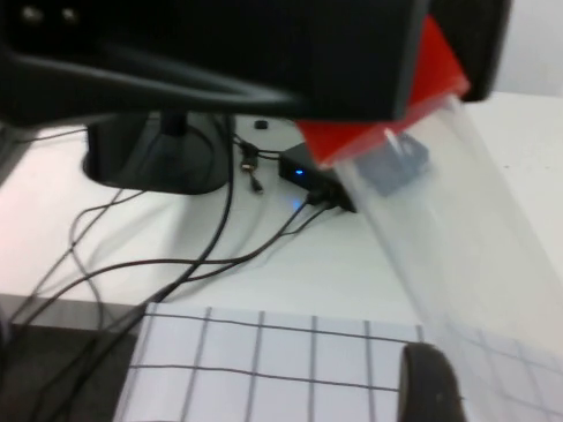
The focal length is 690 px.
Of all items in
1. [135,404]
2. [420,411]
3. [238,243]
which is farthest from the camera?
[238,243]

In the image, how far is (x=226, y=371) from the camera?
46.8cm

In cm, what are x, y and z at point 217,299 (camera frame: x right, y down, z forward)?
(-5.1, 7.1, 56.0)

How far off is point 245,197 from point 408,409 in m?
0.61

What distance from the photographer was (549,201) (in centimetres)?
72.8

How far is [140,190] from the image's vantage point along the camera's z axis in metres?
0.71

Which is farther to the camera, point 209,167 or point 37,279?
point 209,167

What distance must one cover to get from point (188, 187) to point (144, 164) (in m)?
0.07

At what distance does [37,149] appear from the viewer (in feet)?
2.52

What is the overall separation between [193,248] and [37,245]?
0.14 m

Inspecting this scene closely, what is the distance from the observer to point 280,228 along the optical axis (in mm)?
658

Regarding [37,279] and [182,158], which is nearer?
[37,279]

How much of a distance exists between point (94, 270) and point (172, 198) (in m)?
0.13

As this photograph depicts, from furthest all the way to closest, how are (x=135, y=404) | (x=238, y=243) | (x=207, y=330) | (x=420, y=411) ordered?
(x=238, y=243) > (x=207, y=330) > (x=135, y=404) > (x=420, y=411)

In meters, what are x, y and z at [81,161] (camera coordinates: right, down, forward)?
(-0.215, -0.053, 0.753)

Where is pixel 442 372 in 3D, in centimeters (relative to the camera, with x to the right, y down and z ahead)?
(2.4, 2.4, 10.3)

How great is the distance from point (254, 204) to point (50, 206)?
0.20 meters

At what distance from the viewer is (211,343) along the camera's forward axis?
1.608ft

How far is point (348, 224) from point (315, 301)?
12.2 cm

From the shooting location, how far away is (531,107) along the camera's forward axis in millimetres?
935

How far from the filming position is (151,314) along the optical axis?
0.51 meters

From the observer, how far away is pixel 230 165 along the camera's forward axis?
0.74 metres

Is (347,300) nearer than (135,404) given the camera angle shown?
No
